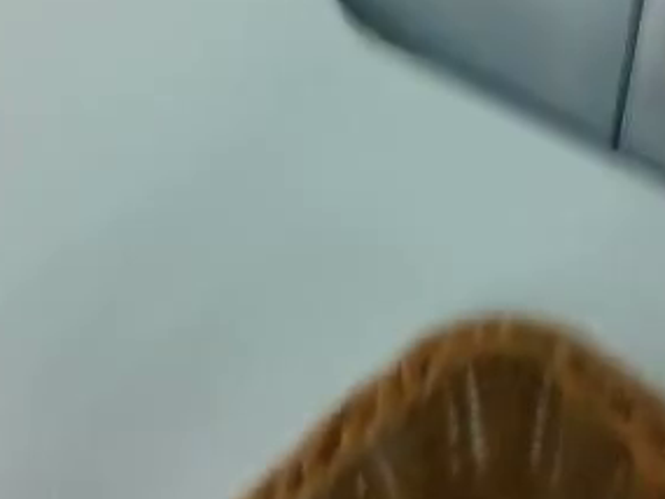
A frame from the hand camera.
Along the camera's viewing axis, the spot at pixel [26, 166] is 20in out.
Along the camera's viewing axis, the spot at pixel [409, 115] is 20in out.
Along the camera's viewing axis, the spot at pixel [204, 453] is 18in out.
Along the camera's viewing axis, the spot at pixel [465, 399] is 15in out.
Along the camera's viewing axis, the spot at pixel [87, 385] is 18in out.
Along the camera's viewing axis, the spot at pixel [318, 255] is 19in out.
